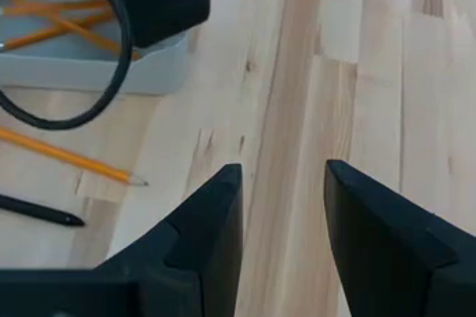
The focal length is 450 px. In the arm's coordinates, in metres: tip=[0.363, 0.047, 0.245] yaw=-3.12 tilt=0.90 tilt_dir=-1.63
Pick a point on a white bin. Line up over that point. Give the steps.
White bin: pixel (146, 69)
Where the gripper would land: (223, 309)
Offset right in the picture: about -0.067 m
Offset up in the picture: about 0.169 m
Picture right, in the arm's axes = (cos(yaw), sin(yaw)) = (cos(-3.12), sin(-3.12)) = (-1.000, -0.022)
Picture up, in the arm's axes = (-sin(yaw), cos(yaw)) = (0.022, -1.000)
Move = offset right * picture right + offset up * picture up = -0.067 * (-1.000, -0.022) + 0.169 * (0.022, -1.000) = (0.071, -0.168) m
New position = tip + move = (0.363, 0.047) + (0.071, -0.168) = (0.434, -0.121) m
Length of the move = sqrt(0.071^2 + (-0.168)^2) = 0.182 m
Lined up to begin with (within 0.02 m)? 0.182 >= 0.02, so no
